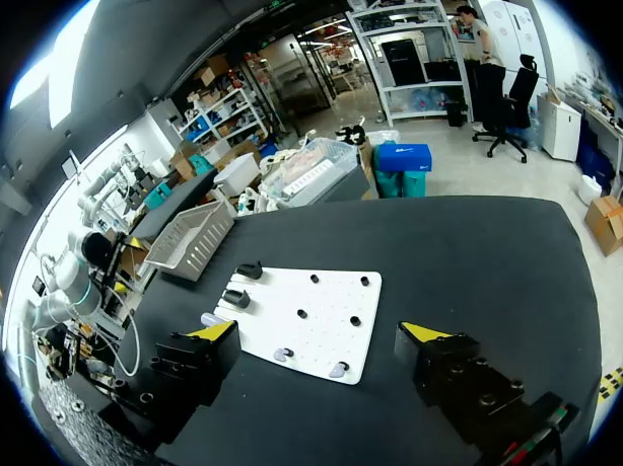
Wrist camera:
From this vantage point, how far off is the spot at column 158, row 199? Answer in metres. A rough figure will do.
about 1.80m

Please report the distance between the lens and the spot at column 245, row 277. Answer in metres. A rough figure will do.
about 0.41m

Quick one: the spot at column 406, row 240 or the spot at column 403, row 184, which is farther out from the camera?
the spot at column 403, row 184

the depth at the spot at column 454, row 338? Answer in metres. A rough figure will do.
about 0.07m

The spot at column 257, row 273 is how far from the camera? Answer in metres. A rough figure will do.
about 0.37m

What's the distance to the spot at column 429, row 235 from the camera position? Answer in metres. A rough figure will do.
about 0.30m

